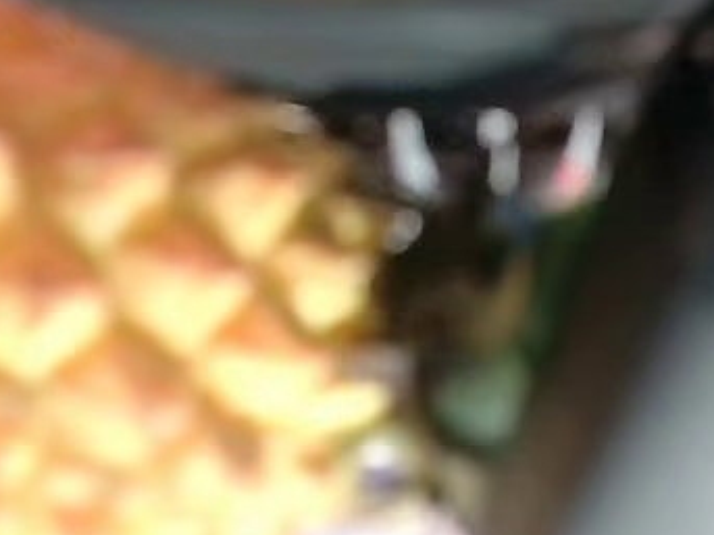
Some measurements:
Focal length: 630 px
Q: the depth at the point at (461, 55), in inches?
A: 2.7in.
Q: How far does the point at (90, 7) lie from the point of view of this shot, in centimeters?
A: 7.5cm.
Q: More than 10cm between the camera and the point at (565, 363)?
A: No.
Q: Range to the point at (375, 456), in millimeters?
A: 111mm.
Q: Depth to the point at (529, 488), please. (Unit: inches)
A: 2.8in.
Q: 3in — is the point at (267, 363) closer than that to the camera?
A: No.
